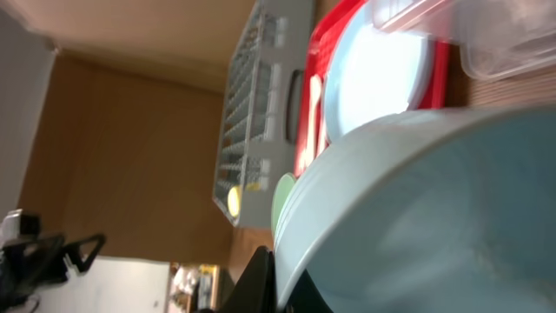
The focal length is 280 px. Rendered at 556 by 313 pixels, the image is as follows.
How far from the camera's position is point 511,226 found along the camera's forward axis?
121mm

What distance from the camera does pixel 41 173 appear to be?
94.7 centimetres

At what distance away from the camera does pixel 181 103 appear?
42.90 inches

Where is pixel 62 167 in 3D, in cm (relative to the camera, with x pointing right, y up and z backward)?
(-73.4, -4.1, -96.5)

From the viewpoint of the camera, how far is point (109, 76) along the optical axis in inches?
40.49

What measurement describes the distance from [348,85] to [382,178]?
0.351m

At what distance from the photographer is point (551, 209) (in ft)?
0.363

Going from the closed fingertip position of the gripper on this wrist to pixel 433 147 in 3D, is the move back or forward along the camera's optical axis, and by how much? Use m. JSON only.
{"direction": "back", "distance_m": 0.035}

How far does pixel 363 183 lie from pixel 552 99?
0.183 m

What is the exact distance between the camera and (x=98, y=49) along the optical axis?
3.397ft

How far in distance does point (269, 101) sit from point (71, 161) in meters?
0.829

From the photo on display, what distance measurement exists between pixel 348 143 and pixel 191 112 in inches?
42.37

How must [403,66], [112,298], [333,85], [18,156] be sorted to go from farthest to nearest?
[112,298], [18,156], [333,85], [403,66]

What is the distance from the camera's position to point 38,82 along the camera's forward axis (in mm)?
2043

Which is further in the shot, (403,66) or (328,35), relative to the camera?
(328,35)

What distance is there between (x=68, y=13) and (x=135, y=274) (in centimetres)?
213.1

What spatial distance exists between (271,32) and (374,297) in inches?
20.32

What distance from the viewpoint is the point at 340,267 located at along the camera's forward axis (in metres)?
0.128

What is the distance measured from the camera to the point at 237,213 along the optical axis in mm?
534

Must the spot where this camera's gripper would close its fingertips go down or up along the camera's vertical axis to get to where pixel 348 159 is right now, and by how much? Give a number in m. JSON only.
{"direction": "up", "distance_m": 0.034}

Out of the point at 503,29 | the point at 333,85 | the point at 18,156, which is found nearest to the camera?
the point at 503,29

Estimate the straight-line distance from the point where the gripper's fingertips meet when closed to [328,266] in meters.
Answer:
0.041

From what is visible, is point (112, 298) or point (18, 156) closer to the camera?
point (18, 156)

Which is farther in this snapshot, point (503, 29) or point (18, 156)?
point (18, 156)

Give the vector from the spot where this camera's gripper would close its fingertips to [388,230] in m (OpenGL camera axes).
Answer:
(0.054, -0.001, -0.039)

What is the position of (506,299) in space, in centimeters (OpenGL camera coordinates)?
(9.8, -6.1, -11.9)

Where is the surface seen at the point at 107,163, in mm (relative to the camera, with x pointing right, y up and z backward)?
(-602, -27, -1003)
